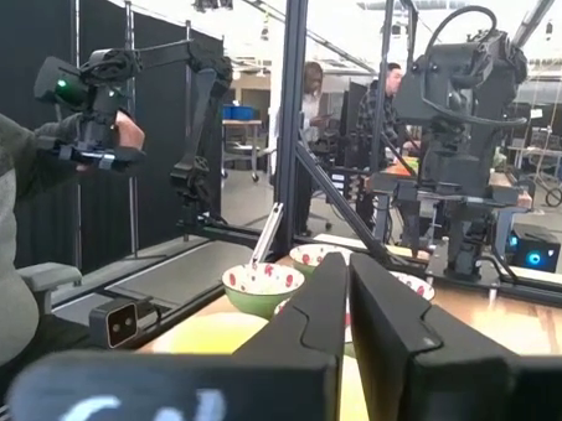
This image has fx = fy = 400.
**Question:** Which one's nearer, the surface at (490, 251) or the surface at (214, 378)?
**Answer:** surface at (214, 378)

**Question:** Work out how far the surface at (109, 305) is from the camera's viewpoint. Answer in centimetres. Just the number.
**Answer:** 52.4

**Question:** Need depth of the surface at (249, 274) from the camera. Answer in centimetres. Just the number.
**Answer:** 69.6

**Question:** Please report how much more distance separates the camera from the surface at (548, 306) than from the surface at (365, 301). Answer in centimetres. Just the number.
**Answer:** 60.1

